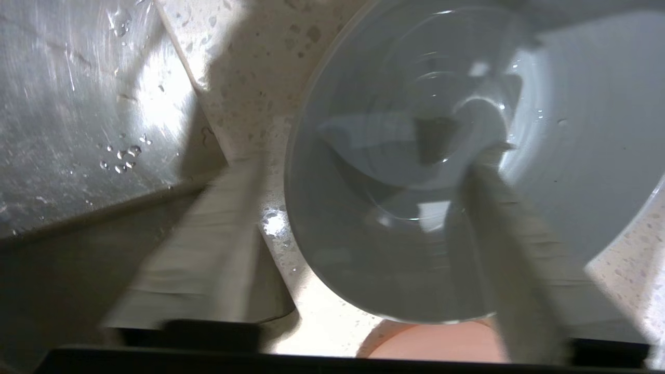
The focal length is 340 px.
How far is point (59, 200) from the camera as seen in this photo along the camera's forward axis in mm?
354

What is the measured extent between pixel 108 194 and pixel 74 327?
18.4cm

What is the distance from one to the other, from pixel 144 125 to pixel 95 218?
5.00 inches

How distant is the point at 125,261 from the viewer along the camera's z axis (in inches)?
15.38

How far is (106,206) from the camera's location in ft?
1.189

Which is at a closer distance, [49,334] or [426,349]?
[426,349]

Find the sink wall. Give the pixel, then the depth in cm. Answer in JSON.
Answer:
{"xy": [120, 155], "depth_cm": 34.1}

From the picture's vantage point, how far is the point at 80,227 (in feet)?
1.211

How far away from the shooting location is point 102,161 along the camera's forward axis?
0.342 metres

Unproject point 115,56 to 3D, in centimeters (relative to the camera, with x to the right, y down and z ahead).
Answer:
(-20.0, -11.9, 30.2)

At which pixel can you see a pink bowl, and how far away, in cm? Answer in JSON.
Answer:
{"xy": [436, 343], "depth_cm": 20.1}

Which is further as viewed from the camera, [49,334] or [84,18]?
[49,334]

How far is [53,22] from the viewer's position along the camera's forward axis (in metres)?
0.286

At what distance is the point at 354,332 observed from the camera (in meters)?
0.193

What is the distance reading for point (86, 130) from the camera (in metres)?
0.327

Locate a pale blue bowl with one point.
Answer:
(394,103)

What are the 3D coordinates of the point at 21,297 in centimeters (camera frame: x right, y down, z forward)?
(-37.1, 13.0, 39.3)

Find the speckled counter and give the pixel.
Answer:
[249, 63]

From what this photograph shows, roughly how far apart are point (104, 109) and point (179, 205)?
119mm

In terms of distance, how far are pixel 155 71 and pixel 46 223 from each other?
0.215 m
